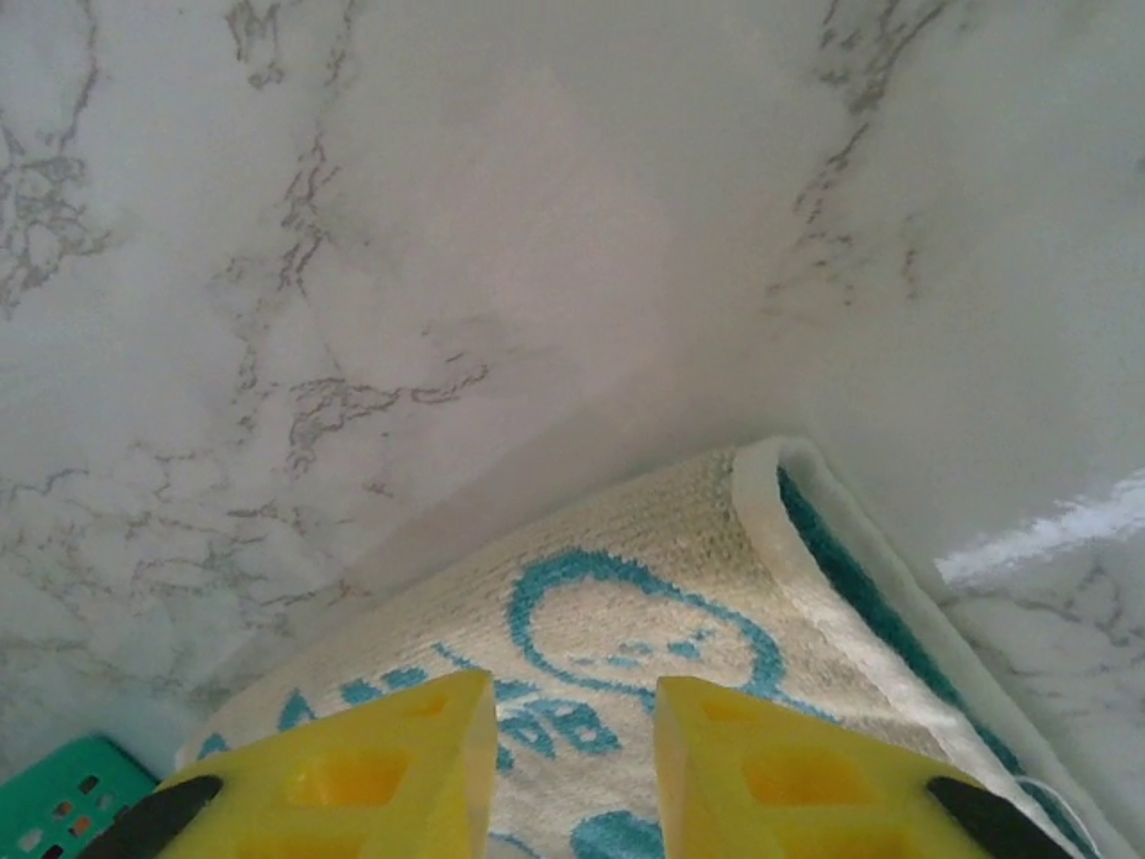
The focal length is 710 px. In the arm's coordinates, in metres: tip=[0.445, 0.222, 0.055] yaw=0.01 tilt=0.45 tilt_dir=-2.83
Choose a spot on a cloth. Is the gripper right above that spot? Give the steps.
Cloth: pixel (682, 571)
Where the gripper would land: (655, 563)
Offset right in the picture ~ 0.005 m
Offset up in the picture ~ 0.000 m
Picture right, in the arm's axes = (cos(yaw), sin(yaw)) = (cos(0.01), sin(0.01)) = (1.000, 0.010)
Picture up, in the arm's axes = (-sin(yaw), cos(yaw)) = (-0.010, 1.000)
Move = offset right * picture right + offset up * picture up = 0.005 * (1.000, 0.010) + 0.000 * (-0.010, 1.000) = (0.005, 0.000) m
New position = tip + move = (0.445, 0.222) + (0.005, 0.000) = (0.450, 0.222) m
Length of the move = sqrt(0.005**2 + 0.000**2) = 0.005 m
Lined up (within 0.02 m)? 0.005 < 0.02, so yes
